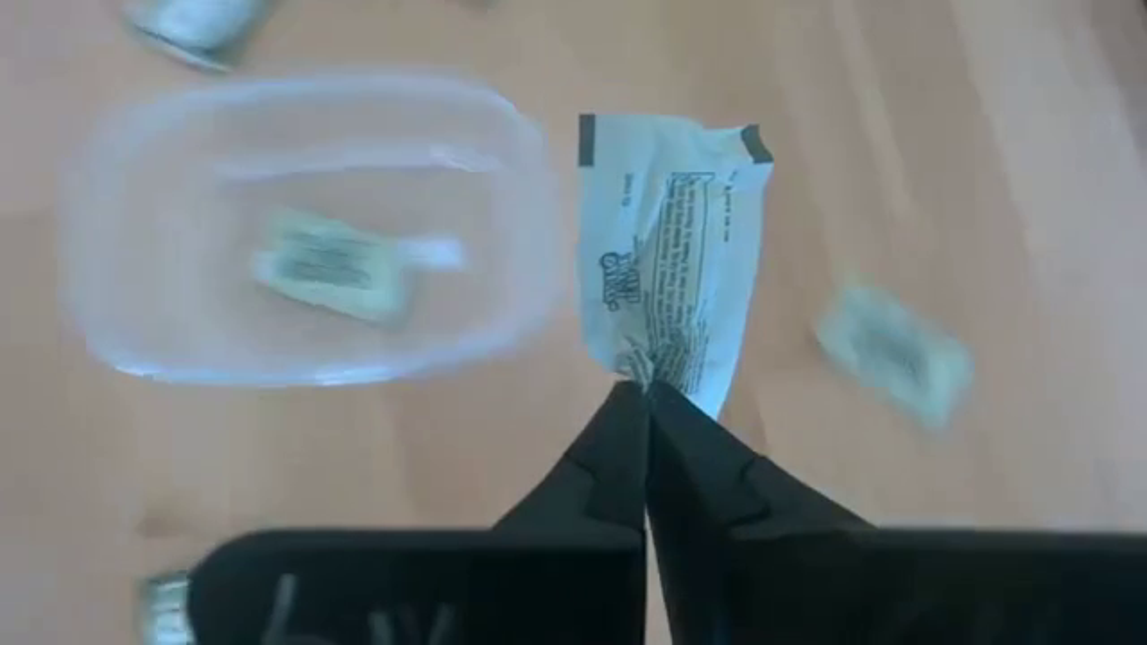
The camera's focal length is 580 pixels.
Quick question, how long is the bin? Round it.

It's about 0.19m long.

the bin, width
Round it.

I'd say 0.12m.

Which of these is closer to the viewer: the bin or the whitish packet?

Pretty sure it's the whitish packet.

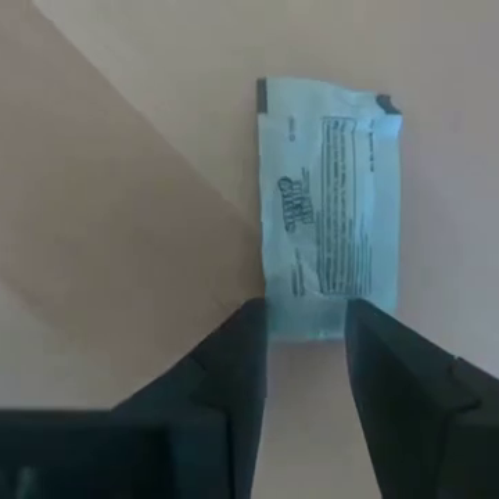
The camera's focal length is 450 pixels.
Quick question, how long is the whitish-green packet? Round it.

It's about 0.06m long.

the whitish-green packet, width
Round it.

I'd say 0.03m.

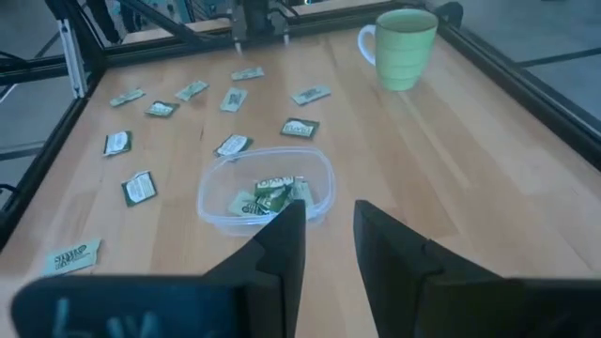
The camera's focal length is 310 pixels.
one of the packets, width
Round it.

I'd say 0.04m.

